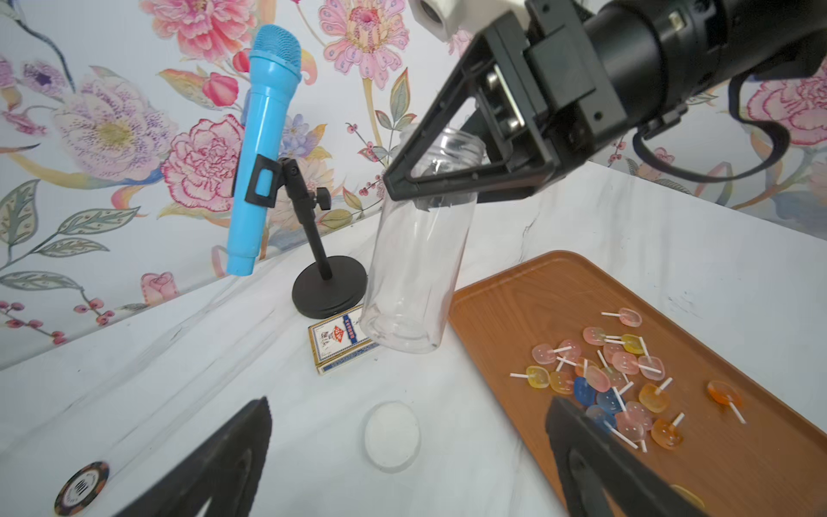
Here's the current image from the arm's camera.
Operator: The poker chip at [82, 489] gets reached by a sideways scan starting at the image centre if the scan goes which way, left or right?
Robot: left
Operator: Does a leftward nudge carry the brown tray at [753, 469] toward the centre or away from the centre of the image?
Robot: toward the centre
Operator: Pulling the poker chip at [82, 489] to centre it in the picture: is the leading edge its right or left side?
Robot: right
